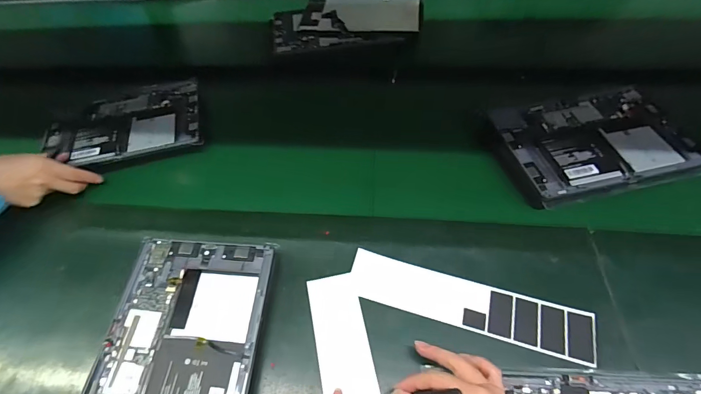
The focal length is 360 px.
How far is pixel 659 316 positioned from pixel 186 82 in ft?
2.493

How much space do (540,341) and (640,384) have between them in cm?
8.4

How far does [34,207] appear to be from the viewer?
19.12 inches

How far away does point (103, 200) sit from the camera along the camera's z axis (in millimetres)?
535

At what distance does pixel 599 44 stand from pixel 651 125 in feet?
1.426

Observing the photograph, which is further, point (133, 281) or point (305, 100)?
point (305, 100)

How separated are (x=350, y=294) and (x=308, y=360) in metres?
0.086

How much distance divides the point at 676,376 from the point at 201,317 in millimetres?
481

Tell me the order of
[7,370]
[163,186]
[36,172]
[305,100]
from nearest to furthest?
[7,370] < [36,172] < [163,186] < [305,100]

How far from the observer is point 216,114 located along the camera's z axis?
23.47 inches

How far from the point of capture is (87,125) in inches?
22.72

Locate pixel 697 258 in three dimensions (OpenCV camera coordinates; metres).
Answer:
(0.409, 0.073, 0.458)

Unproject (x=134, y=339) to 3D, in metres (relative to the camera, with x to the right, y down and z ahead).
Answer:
(-0.238, 0.156, 0.380)

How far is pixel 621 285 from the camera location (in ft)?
1.445

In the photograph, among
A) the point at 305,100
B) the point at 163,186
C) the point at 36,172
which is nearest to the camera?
the point at 36,172

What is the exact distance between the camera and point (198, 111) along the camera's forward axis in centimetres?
59.6

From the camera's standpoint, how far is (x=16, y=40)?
0.866m

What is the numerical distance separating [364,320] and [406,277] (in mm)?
72

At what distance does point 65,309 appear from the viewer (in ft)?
1.375

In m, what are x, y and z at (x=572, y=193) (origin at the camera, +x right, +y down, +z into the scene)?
(0.287, -0.004, 0.493)

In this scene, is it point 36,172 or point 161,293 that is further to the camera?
point 36,172

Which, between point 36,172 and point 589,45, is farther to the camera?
point 589,45

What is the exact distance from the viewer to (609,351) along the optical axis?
39.8cm
